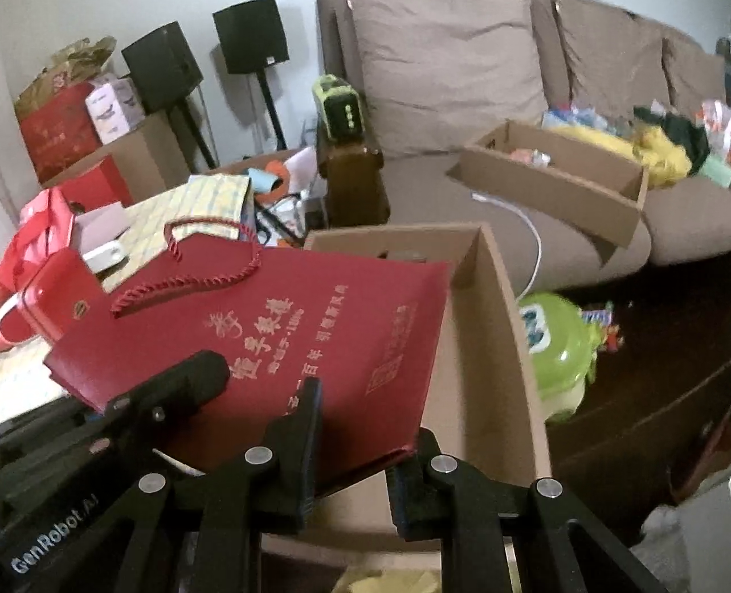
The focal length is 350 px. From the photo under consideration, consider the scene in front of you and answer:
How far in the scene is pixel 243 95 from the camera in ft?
3.319

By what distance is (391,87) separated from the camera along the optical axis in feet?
2.458

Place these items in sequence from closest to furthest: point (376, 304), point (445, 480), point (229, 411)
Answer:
point (445, 480) < point (229, 411) < point (376, 304)

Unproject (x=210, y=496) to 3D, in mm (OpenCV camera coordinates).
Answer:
(-33, 43, 62)

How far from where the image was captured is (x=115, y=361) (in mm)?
115

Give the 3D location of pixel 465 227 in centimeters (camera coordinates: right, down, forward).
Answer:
(13.2, -9.1, 44.3)

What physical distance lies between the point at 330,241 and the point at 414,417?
1.313 ft

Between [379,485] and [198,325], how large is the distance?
264 mm

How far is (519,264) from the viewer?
558mm

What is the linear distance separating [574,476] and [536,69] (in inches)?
42.16

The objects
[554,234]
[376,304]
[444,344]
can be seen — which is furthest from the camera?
[554,234]

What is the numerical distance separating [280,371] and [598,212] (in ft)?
1.952

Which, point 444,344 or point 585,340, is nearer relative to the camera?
point 444,344

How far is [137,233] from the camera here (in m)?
0.403

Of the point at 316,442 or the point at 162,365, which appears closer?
the point at 316,442

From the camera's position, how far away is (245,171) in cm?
78.6

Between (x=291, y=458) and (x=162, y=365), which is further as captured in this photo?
(x=162, y=365)

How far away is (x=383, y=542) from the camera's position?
276 mm

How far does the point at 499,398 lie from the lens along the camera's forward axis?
0.342 meters

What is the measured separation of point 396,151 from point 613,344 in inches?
31.24

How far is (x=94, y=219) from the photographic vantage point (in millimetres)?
358

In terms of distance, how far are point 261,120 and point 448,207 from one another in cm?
80.9

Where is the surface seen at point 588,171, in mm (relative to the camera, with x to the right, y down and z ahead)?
(507, -283, 638)
